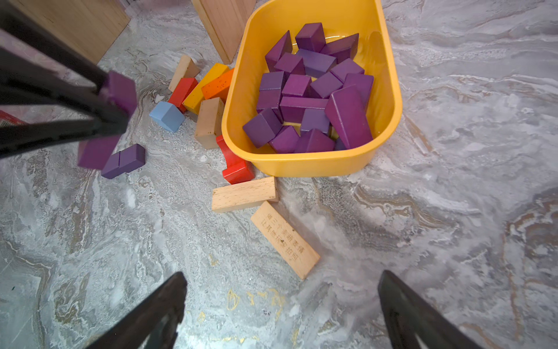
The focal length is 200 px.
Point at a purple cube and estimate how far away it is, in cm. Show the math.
Position in the image: (262, 127)
Endpoints: (249, 137), (277, 118)
Span in the image = √((277 - 249)² + (137 - 118)²) = 34 px
True span ≈ 3.9 cm
Distance from the camera = focal length · true span / span in the image = 200 · 3.9 / 34 = 22.9 cm
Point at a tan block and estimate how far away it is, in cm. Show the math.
Position in the image: (208, 127)
Endpoints: (205, 148), (214, 98)
Span in the image = √((214 - 205)² + (148 - 98)²) = 51 px
True span ≈ 6.7 cm
Distance from the camera = focal length · true span / span in the image = 200 · 6.7 / 51 = 26.3 cm
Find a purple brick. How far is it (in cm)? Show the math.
Position in the image: (345, 113)
Endpoints: (331, 123), (365, 112)
Span in the image = √((365 - 331)² + (123 - 112)²) = 36 px
True span ≈ 3.4 cm
Distance from the camera = focal length · true span / span in the image = 200 · 3.4 / 36 = 18.9 cm
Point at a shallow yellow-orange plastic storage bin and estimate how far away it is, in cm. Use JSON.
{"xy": [347, 17], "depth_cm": 27.3}
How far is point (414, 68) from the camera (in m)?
0.250
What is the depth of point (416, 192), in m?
0.190
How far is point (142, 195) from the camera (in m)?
0.271
